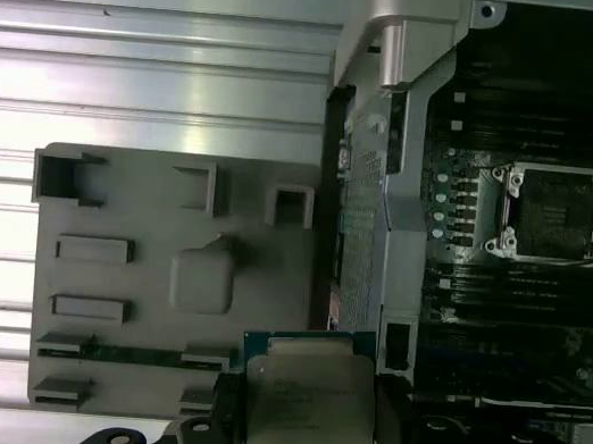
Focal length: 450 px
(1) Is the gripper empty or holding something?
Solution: The gripper is holding a square chip with a metal top.
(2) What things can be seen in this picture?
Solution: Processor chip, gripper, grey plastic tray, motherboard, metal case, ridged metal surface
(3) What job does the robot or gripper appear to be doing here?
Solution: Installing a CPU on a motherboard
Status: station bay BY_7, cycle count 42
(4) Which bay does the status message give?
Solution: BY_7
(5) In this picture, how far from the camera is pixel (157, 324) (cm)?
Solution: 34.8
